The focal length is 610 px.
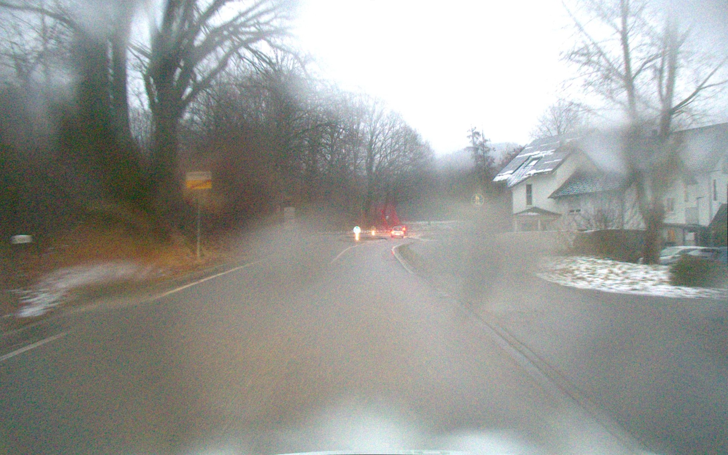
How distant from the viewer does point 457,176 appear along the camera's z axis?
29437mm

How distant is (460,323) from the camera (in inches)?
385

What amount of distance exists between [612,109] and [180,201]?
676 inches

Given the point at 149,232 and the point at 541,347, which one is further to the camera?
the point at 149,232

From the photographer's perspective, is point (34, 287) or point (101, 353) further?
point (34, 287)

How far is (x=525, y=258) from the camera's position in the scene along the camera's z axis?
991 inches

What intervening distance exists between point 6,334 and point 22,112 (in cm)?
683

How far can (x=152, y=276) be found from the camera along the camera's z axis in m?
14.7

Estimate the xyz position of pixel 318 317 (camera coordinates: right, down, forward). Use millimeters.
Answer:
(-855, 1479, 10181)

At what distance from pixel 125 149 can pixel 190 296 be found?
759 cm

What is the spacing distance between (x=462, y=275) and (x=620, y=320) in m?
9.63

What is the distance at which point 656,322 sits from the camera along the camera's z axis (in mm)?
9382

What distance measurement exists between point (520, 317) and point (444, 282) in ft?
20.5

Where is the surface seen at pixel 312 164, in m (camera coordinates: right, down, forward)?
(-5.64, -5.52, 60.11)

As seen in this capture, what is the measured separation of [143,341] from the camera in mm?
7883

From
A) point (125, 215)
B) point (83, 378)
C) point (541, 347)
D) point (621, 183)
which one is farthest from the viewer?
point (621, 183)

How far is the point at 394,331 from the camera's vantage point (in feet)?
29.1

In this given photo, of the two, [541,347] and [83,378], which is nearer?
[83,378]

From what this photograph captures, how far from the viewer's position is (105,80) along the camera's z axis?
1776cm

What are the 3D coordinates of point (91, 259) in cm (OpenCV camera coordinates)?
(-671, 81, 1477)

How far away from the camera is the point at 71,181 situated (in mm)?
15901

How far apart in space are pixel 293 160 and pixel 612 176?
30492 millimetres

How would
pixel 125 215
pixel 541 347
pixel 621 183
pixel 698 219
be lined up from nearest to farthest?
pixel 541 347 → pixel 125 215 → pixel 621 183 → pixel 698 219
